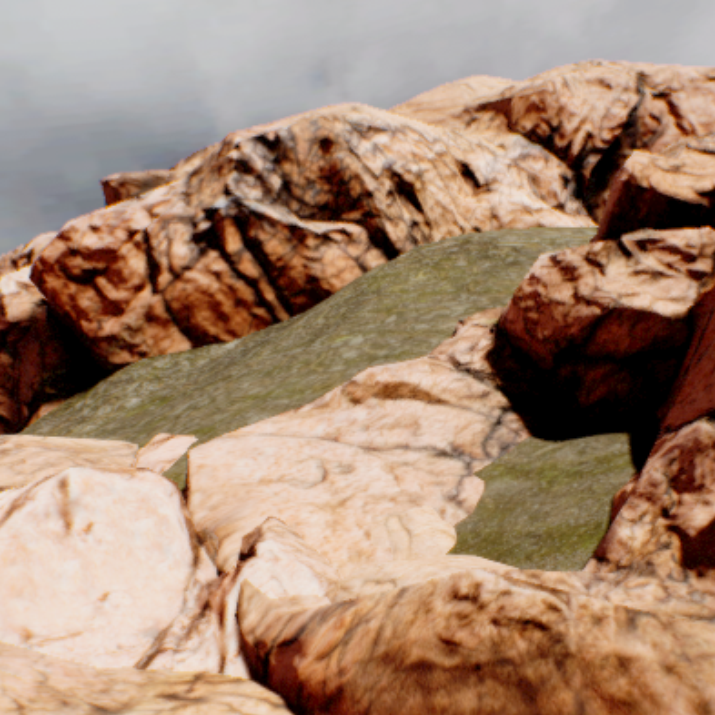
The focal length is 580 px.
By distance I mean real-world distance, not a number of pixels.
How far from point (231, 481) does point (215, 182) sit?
118 feet

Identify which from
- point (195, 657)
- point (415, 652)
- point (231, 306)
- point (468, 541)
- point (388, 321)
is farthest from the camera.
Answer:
point (231, 306)

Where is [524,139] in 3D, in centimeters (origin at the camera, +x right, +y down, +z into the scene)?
(1589, -2012, 5605)

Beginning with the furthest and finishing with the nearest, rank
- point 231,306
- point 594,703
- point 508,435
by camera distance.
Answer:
point 231,306 > point 508,435 > point 594,703

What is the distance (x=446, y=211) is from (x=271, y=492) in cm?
3863

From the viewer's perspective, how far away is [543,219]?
5064 centimetres

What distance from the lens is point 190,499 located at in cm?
1309

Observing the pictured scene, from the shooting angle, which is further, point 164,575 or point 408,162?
point 408,162

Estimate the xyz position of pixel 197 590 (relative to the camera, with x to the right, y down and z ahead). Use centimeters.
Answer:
(-262, 387, 956)

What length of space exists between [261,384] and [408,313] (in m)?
8.08

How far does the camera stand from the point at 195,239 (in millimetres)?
43154

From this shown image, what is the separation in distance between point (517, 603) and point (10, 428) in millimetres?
53839

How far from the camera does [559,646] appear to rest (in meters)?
5.25

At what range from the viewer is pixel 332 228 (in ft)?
141

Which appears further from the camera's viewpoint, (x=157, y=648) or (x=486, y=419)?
(x=486, y=419)

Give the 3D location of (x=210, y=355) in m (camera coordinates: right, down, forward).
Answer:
(-9.70, 0.11, 40.93)

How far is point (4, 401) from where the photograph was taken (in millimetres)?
51077

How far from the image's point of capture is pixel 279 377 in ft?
84.1

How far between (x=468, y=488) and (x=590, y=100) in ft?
176

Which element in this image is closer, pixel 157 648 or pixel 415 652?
pixel 415 652

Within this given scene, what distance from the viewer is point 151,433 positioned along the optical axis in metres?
25.8

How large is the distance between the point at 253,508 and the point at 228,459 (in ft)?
8.41

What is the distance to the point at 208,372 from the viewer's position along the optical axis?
3615 cm
